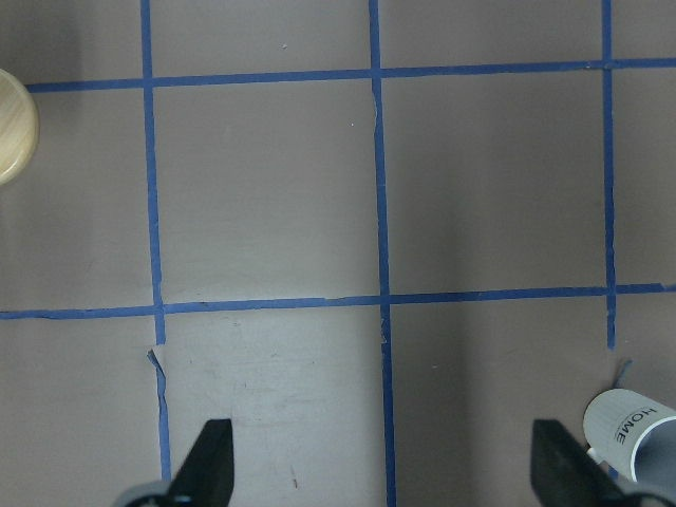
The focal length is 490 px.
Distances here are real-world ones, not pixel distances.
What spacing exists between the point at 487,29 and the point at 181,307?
435 millimetres

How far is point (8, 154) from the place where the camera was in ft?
1.623

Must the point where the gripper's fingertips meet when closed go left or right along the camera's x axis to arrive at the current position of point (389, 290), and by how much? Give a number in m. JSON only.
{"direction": "right", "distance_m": 0.039}

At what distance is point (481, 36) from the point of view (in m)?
0.511

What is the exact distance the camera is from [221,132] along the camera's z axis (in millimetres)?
513

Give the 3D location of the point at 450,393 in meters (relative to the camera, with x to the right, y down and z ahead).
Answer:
(0.117, 0.147, 0.522)

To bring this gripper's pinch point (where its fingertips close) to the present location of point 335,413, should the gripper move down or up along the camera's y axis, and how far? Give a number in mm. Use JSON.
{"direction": "down", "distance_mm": 111}

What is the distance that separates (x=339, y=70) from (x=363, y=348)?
0.962 ft

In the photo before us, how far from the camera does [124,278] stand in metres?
0.518

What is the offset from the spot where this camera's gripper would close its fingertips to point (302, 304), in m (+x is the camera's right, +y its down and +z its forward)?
(-0.053, -0.005, 0.358)

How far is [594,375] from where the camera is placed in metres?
0.522

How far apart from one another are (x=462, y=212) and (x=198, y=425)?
0.360 metres

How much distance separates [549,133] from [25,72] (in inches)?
21.78

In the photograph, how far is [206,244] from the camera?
517 mm

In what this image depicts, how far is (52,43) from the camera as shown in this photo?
20.09 inches

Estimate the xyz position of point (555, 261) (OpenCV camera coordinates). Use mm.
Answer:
(226, 6, 518)

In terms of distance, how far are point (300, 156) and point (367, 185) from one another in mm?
76

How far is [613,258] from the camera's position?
51.8cm

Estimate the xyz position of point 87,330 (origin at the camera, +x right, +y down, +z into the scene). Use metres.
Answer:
(-0.269, 0.079, 0.519)

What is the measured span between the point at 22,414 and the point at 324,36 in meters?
0.513

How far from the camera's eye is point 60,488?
0.524 meters

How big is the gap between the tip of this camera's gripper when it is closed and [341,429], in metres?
0.384
